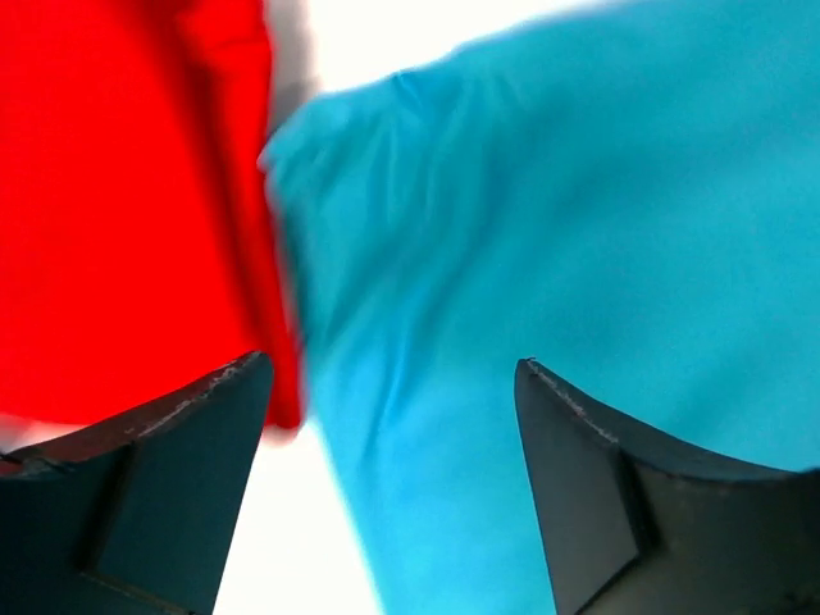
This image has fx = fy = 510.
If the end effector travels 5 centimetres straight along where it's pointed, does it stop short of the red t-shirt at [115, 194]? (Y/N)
Y
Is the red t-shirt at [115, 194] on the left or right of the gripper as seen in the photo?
left
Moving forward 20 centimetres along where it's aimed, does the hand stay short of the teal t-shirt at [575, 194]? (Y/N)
N
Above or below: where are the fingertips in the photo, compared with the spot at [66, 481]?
above
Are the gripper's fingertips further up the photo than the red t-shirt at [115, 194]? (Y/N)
N
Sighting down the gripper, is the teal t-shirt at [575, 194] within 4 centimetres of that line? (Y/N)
N
